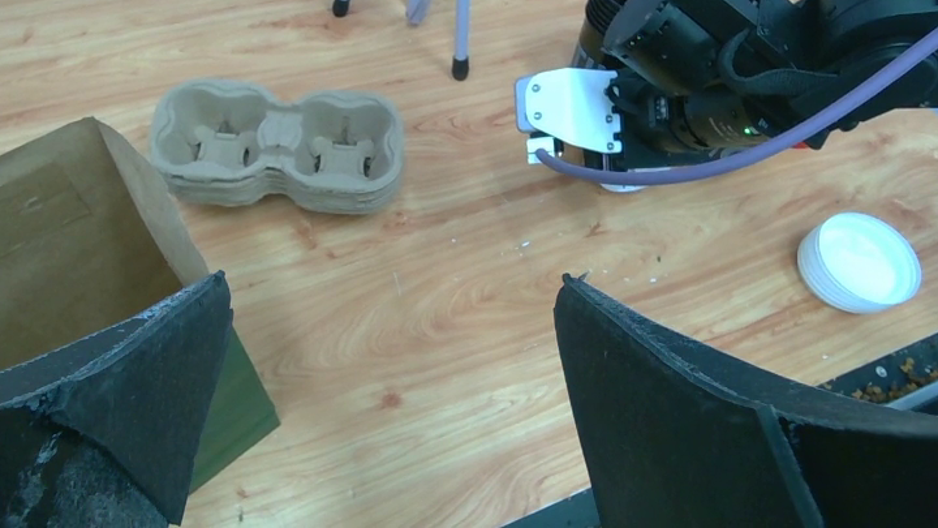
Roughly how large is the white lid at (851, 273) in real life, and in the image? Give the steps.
Actual size ≈ 9.8 cm
Edge pixels: (825, 300), (895, 230)
Size in the image = √((895 − 825)² + (300 − 230)²) = 99 px
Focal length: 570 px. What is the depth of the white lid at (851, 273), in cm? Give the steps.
Depth = focal length × actual size ÷ size in the image = 570 × 9.8 ÷ 99 = 56.4 cm
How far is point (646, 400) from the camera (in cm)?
9.6
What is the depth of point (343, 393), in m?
0.460
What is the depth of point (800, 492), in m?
0.060
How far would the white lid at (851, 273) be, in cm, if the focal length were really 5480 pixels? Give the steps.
Depth = focal length × actual size ÷ size in the image = 5480 × 9.8 ÷ 99 = 542.5 cm
